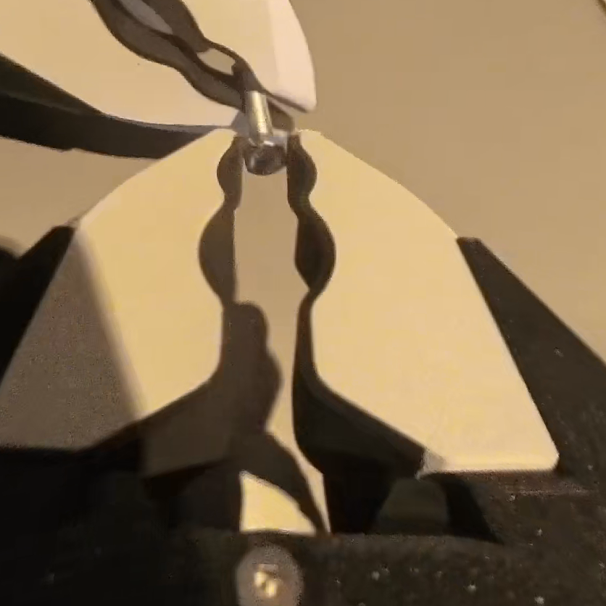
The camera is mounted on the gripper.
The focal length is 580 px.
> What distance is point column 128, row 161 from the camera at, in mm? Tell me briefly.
Maybe 196 mm.
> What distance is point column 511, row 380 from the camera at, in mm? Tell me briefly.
Maybe 75 mm.
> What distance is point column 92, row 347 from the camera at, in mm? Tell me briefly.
Maybe 74 mm.
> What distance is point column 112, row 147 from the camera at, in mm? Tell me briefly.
Maybe 195 mm.
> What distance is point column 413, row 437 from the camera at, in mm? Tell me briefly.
Maybe 69 mm.
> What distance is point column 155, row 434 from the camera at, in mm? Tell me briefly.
Maybe 71 mm.
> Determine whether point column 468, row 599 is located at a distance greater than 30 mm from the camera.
yep
